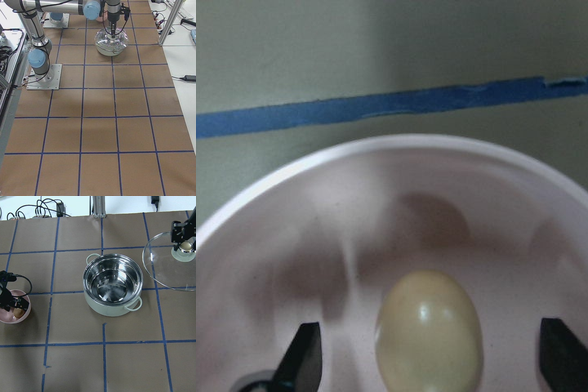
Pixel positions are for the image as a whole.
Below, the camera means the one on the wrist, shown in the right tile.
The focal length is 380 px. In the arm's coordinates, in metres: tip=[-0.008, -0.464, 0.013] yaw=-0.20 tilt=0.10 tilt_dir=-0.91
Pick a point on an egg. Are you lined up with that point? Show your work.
Egg: at (429, 330)
Going straight down, the gripper lands at: (427, 332)
Offset right in the image ≈ -0.002 m
Offset up in the image ≈ 0.009 m
Image right, in the arm's axes = (cos(yaw), sin(yaw)) = (cos(-0.20), sin(-0.20)) = (0.980, -0.199)
Image up, in the arm's axes = (-sin(yaw), cos(yaw)) = (0.199, 0.980)
Move = offset right × image right + offset up × image up = -0.002 × (0.980, -0.199) + 0.009 × (0.199, 0.980) = (0.000, 0.009) m
New position = tip + move = (-0.008, -0.464) + (0.000, 0.009) = (-0.008, -0.455) m
Distance to move = √(0.000² + 0.009²) = 0.009 m
Lined up (within 0.02 m)? 0.009 < 0.02, so yes
